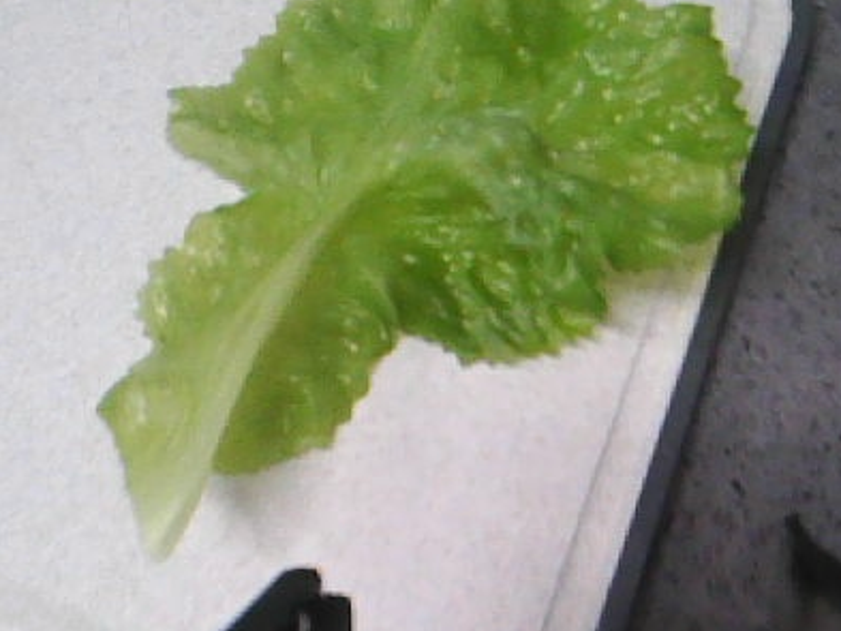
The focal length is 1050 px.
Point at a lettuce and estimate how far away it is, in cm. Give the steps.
Location: (473, 140)
Edges: (143, 321), (711, 26)
Apparent size = √((711 − 143)² + (321 − 26)²) = 640 px
Actual size ≈ 13.9 cm
Distance = focal length × actual size / apparent size = 1050 × 13.9 / 640 = 22.8 cm
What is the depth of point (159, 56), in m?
0.264
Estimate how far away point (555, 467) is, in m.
0.223
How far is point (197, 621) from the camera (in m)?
0.212
